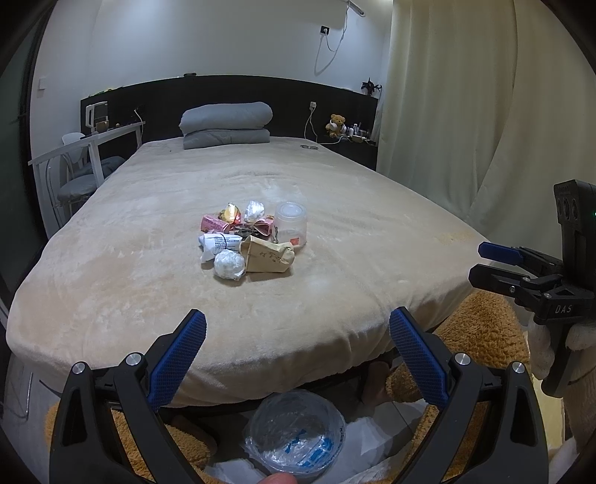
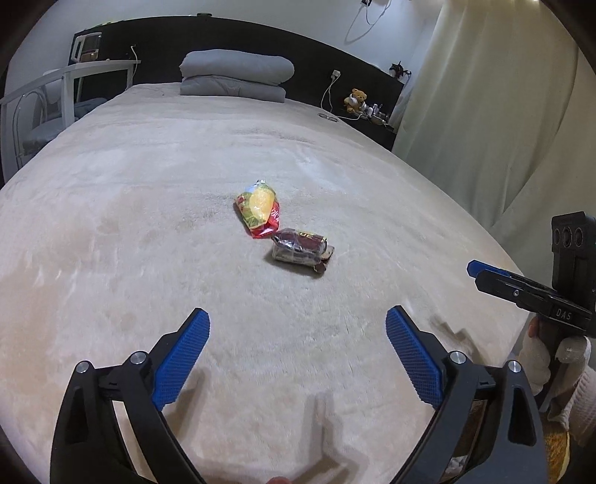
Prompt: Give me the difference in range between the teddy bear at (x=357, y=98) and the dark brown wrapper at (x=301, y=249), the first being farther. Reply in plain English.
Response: The depth gap between the dark brown wrapper at (x=301, y=249) and the farther teddy bear at (x=357, y=98) is 146cm.

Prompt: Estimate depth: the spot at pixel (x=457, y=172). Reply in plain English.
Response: The image puts the spot at pixel (x=457, y=172) at a depth of 124cm.

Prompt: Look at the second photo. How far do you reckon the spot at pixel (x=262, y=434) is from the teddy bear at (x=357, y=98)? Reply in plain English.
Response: Measured point to point, the spot at pixel (x=262, y=434) and the teddy bear at (x=357, y=98) are 221cm apart.

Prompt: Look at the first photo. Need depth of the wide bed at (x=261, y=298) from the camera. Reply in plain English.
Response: From the look of it, the wide bed at (x=261, y=298) is 37cm from the camera.

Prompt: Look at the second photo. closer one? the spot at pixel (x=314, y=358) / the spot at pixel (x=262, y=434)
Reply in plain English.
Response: Measured from the camera, the closer of the spot at pixel (x=314, y=358) and the spot at pixel (x=262, y=434) is the spot at pixel (x=262, y=434).

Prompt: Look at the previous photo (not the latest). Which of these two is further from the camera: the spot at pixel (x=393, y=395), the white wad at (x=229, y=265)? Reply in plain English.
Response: As for the spot at pixel (x=393, y=395) and the white wad at (x=229, y=265), the farther away is the spot at pixel (x=393, y=395).

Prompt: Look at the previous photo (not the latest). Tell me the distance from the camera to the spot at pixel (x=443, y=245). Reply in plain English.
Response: The distance from the camera to the spot at pixel (x=443, y=245) is 59cm.

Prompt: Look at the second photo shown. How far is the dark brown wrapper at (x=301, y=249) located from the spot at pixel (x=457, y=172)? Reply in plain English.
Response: distance from the dark brown wrapper at (x=301, y=249) to the spot at pixel (x=457, y=172) is roughly 157cm

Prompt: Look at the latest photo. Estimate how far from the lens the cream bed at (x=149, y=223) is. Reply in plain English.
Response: From the look of it, the cream bed at (x=149, y=223) is 21cm from the camera.

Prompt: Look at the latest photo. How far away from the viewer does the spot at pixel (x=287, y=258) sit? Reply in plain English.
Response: The spot at pixel (x=287, y=258) has a depth from the camera of 23cm.

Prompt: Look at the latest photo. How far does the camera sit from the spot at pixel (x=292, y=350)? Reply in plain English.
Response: The distance between the lens and the spot at pixel (x=292, y=350) is 18cm.

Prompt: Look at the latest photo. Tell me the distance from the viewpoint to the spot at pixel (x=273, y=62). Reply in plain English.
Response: Looking through the camera, the spot at pixel (x=273, y=62) is about 104cm away.

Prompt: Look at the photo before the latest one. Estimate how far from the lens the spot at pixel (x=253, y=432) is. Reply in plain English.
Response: The scene depth at the spot at pixel (x=253, y=432) is 41cm.

